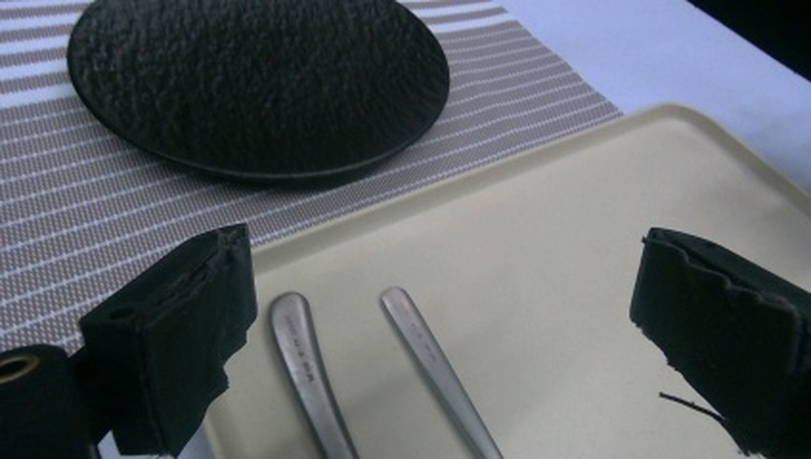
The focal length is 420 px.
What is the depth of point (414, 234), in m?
0.210
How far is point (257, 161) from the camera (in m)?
0.197
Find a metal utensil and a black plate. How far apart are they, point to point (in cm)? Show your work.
Metal utensil: at (398, 305), depth: about 18.6 cm
Black plate: at (278, 90), depth: about 24.4 cm
Offset in the image plane: about 13.6 cm
Depth offset = 24.4 - 18.6 = 5.8 cm
Straight-line distance = sqrt(offset in the image plane^2 + depth offset^2) = sqrt(13.6^2 + 5.8^2) = 14.8 cm
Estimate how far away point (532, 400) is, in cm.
17.4
